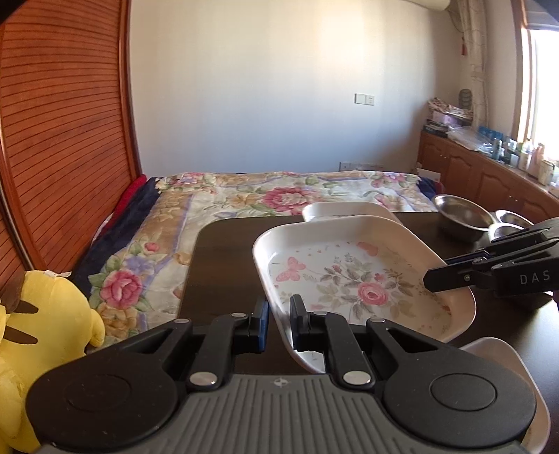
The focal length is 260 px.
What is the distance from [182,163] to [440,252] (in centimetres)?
195.0

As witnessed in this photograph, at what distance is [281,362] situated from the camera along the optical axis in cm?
19.8

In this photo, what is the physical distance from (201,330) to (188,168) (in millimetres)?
2032

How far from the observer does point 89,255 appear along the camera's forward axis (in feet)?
1.896

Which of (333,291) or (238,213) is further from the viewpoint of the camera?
(238,213)

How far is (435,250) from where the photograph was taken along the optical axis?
1.077 ft

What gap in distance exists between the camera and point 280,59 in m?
1.518

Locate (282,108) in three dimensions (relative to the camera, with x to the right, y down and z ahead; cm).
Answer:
(0.6, -98.0, 172.2)

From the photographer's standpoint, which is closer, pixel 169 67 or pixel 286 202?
pixel 286 202

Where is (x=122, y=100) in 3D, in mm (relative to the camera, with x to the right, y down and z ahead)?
(-631, -559, 767)

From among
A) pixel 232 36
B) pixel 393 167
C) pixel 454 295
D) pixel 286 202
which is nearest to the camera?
pixel 454 295

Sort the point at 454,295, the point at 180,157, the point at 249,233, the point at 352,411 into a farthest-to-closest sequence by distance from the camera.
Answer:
the point at 180,157 → the point at 249,233 → the point at 454,295 → the point at 352,411

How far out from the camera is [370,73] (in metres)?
1.594

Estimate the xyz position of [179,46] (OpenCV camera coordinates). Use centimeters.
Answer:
(-74.3, -140.9, 136.8)

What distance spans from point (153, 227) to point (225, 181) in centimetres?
53.3

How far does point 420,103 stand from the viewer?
5.640 feet

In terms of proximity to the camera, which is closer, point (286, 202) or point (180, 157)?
point (286, 202)

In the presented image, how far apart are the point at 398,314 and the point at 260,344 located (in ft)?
0.366

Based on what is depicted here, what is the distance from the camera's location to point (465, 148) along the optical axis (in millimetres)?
1366

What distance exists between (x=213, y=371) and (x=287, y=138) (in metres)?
1.966

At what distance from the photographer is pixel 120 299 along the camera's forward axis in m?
0.502

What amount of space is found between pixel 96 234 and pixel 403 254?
0.847 meters

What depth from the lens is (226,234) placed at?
0.358 metres
